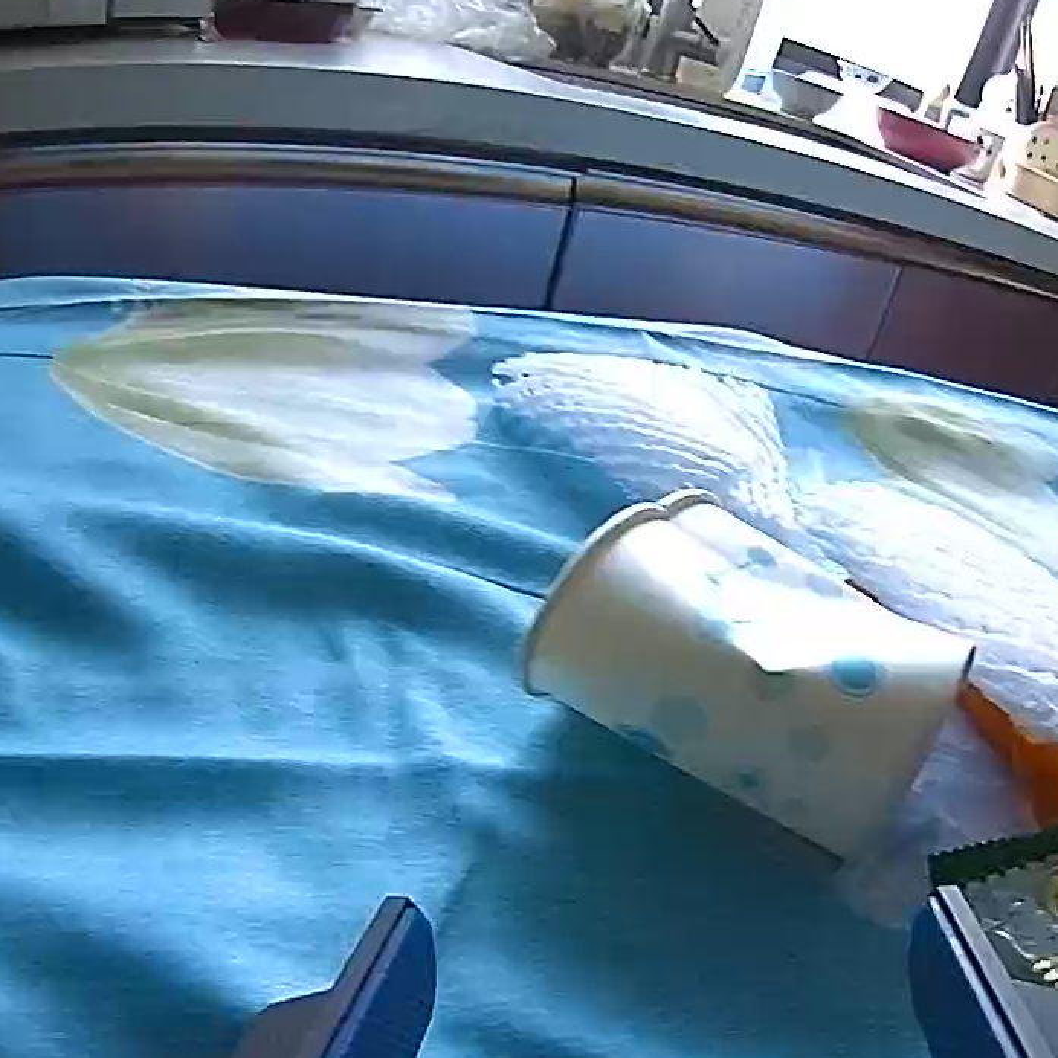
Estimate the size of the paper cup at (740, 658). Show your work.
Physical size ≈ 7.8 cm
Opposite edges: (566, 565), (924, 757)
Size in the image = √((924 − 566)² + (757 − 565)²) = 406 px
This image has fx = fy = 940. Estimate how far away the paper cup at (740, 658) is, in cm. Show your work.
Distance = focal length × physical size / size in the image = 940 × 7.8 / 406 = 18.1 cm
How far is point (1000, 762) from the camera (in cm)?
25.0
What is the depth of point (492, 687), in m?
0.213
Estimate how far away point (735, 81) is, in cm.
107.0
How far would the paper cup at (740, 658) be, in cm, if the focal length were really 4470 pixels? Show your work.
Distance = focal length × physical size / size in the image = 4470 × 7.8 / 406 = 85.9 cm
